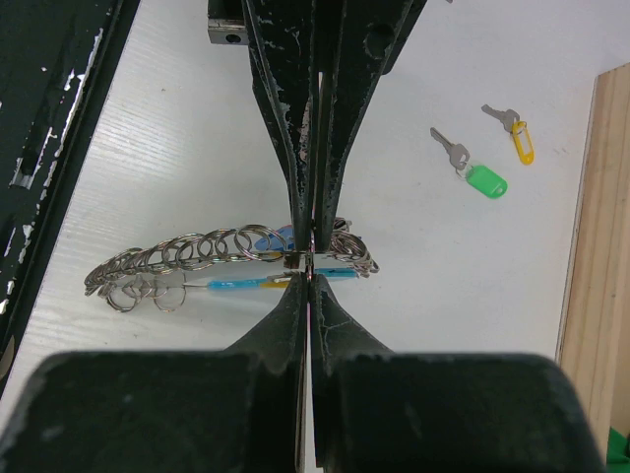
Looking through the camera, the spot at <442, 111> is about 15 inches away.
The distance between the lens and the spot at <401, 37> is 5 inches.
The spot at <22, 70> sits 10 inches from the camera.
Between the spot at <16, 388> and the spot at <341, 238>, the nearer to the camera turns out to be the spot at <341, 238>.
